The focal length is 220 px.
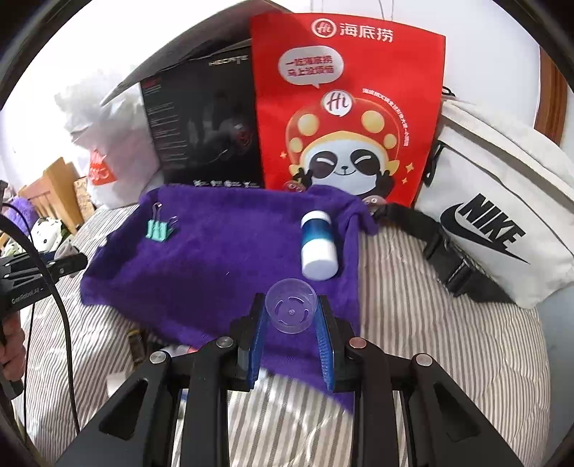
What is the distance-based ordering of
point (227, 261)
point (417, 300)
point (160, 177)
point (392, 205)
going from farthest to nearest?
point (160, 177) → point (392, 205) → point (227, 261) → point (417, 300)

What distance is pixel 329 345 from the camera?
0.076 m

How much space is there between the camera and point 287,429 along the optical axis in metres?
0.132

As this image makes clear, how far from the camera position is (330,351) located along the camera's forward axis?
2.89 inches

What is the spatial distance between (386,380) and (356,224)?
206 mm

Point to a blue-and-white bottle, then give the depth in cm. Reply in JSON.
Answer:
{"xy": [318, 248], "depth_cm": 21.6}

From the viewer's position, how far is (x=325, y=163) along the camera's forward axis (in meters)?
0.270

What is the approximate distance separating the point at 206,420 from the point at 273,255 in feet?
0.716

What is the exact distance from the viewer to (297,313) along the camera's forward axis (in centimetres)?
11.8

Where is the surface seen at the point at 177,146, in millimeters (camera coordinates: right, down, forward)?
(-193, -165, 310)

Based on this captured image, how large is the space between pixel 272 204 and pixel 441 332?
26.1cm

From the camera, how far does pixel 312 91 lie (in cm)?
21.4

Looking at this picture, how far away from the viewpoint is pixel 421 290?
0.219m

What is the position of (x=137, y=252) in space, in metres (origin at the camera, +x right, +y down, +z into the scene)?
(-0.228, 0.012, 0.268)

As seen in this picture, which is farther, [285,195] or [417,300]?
[285,195]

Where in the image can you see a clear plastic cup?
(291, 311)

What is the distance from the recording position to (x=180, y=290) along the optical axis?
0.226 metres

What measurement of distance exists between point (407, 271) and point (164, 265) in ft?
0.995

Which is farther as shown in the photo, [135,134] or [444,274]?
[135,134]
